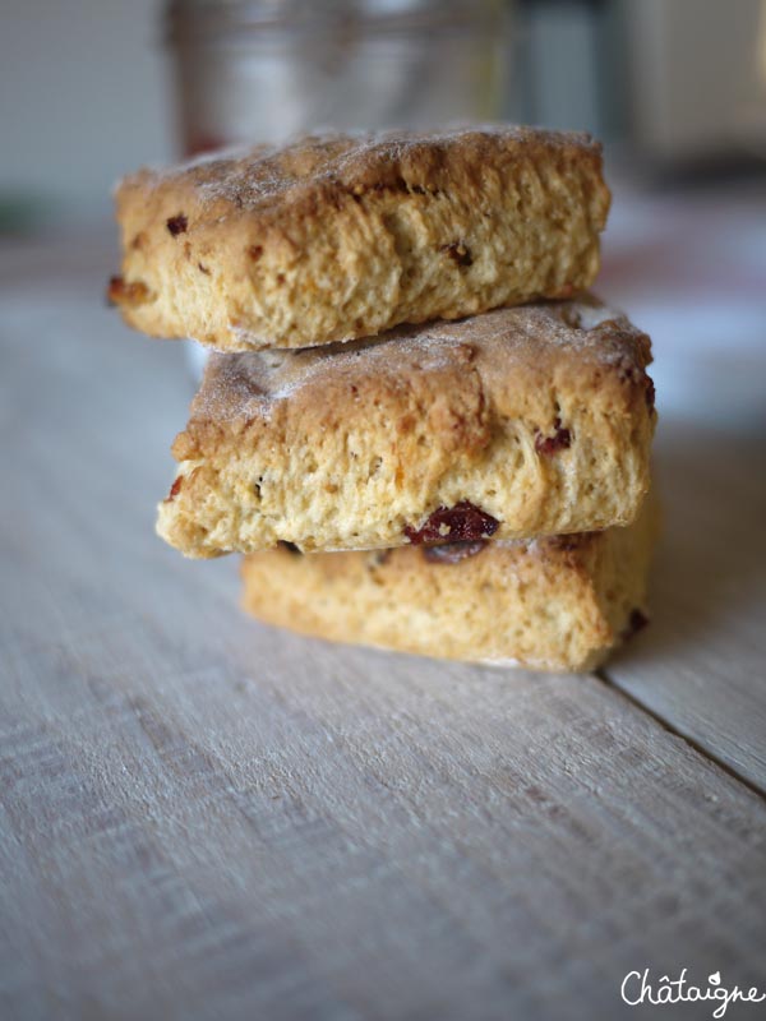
bigger of the scone at (x=359, y=234) and the dried cranberry at (x=453, y=525)	scone
real distance the middle scone at (x=421, y=435) to the bottom scone at (x=469, y=596) (m)	0.030
width of the stack of scones (m)	0.072
the middle scone at (x=421, y=435) overall length (m)	0.062
real distance the scone at (x=359, y=234) to the dried cranberry at (x=453, y=525) (m)	0.039
